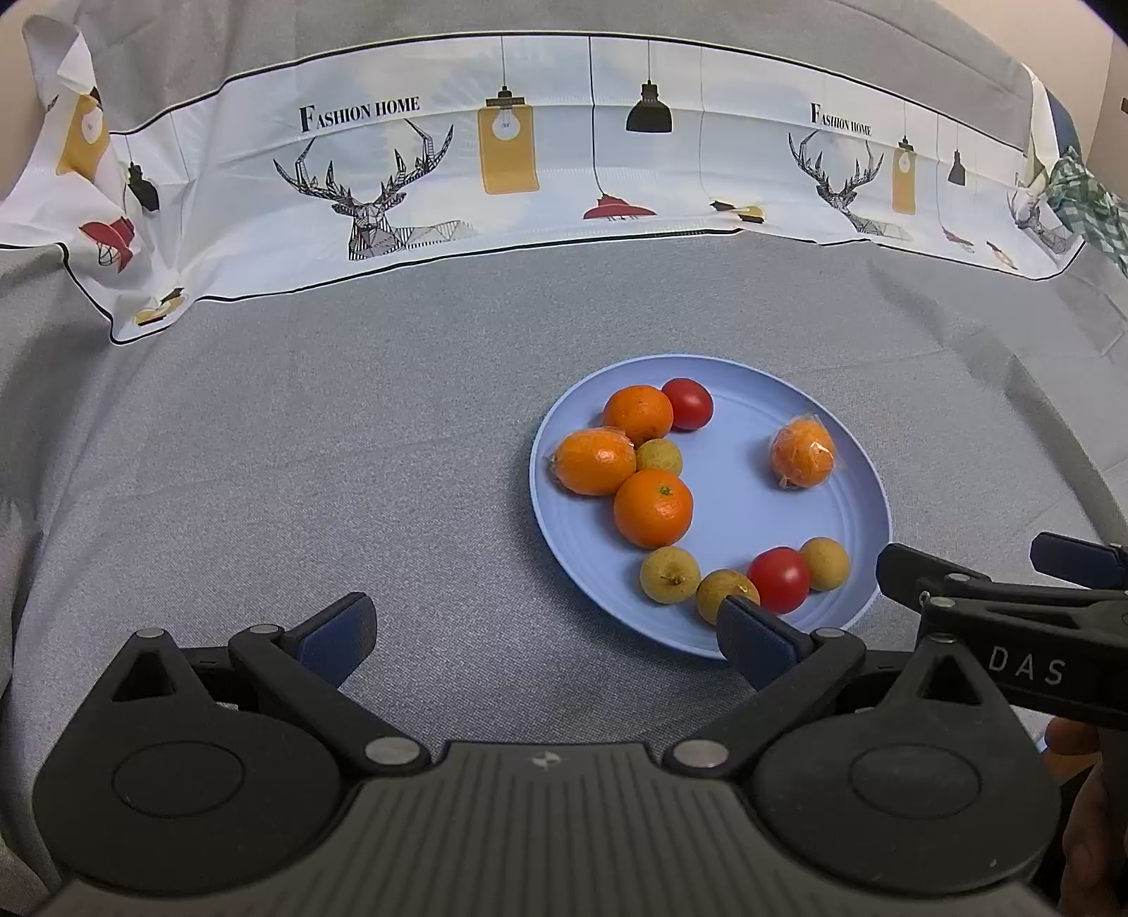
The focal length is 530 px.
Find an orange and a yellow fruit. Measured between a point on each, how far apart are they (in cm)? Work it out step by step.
Orange: at (652, 501), depth ≈ 23.9 cm
Yellow fruit: at (722, 578), depth ≈ 21.9 cm
Gap in the image plane ≈ 4.4 cm
Depth gap = 23.9 - 21.9 = 2.0 cm
Straight-line distance = √(gap in the image plane² + depth gap²) = √(4.4² + 2.0²) = 4.8 cm
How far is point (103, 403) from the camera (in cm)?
30.4
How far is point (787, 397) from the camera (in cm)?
30.7
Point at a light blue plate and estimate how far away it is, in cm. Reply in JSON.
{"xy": [742, 513], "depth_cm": 27.1}
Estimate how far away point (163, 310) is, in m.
0.388
